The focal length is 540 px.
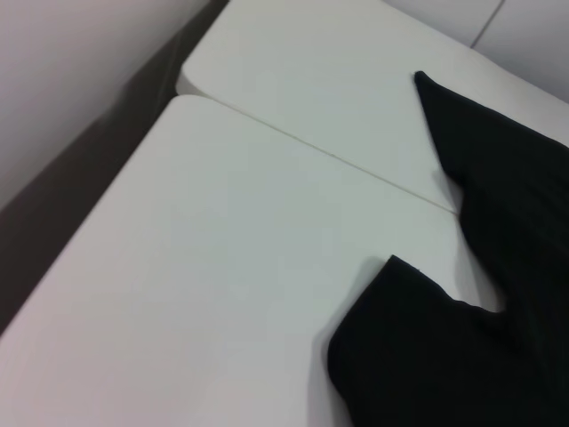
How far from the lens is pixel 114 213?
27.0 cm

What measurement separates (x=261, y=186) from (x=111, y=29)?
161 millimetres

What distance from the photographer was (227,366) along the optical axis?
0.759 feet

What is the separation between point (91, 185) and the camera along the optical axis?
17.89 inches

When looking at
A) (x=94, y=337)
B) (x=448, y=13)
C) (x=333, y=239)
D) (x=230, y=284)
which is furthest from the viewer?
(x=448, y=13)

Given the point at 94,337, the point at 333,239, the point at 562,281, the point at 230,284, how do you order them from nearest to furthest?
the point at 94,337 → the point at 230,284 → the point at 333,239 → the point at 562,281

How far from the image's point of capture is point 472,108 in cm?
62.8

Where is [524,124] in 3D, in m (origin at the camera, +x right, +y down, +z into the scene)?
(0.309, -0.115, 0.685)

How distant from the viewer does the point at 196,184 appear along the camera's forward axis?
31.7cm

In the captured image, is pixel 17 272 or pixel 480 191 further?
pixel 480 191

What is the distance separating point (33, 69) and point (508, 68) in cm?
86.3

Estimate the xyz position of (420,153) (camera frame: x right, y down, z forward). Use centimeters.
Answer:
(12.8, -5.7, 48.7)

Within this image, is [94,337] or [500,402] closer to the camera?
[94,337]

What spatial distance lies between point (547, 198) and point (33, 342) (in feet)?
1.565

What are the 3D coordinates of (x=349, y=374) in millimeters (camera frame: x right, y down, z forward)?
(34, 74, 257)

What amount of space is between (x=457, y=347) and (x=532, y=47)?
79.3 cm

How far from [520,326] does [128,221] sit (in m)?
0.248

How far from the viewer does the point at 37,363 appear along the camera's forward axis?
19.8cm

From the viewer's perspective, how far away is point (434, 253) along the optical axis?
37.2cm

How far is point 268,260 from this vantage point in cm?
29.4

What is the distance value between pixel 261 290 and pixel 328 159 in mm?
163

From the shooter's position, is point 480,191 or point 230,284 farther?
point 480,191

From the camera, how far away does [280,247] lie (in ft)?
1.005
